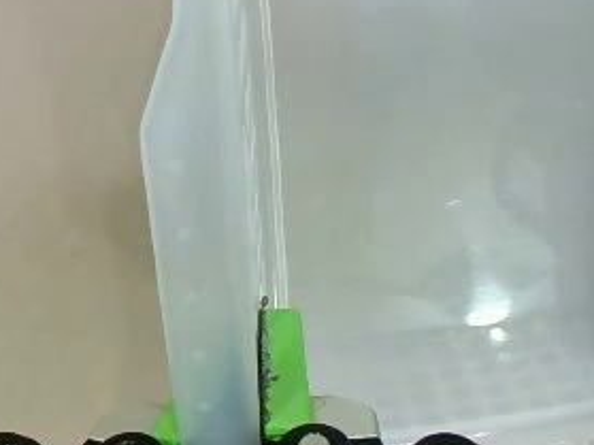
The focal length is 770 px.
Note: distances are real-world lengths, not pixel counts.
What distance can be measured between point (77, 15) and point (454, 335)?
0.145 metres

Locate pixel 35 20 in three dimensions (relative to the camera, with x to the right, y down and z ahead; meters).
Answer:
(-0.070, -0.054, 0.193)

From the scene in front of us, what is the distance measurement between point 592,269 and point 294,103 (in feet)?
0.351

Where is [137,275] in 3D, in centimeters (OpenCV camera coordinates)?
(-4.7, 1.6, 22.5)

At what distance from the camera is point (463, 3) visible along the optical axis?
19.4cm

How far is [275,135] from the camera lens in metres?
0.207

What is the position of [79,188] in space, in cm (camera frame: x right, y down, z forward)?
(-6.2, -0.9, 21.3)

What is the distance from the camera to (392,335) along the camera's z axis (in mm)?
234

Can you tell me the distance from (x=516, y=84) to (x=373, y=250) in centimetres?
6.2

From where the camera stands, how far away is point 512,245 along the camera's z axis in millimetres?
223

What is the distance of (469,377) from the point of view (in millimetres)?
242

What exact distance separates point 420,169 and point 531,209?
3.7 centimetres

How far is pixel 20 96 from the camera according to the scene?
20.2 cm

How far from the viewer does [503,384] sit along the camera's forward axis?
244mm

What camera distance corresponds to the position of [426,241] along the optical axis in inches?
8.67

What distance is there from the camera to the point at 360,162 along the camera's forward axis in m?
0.210

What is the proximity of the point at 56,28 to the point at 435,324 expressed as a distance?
140 mm

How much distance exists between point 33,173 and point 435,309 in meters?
0.125
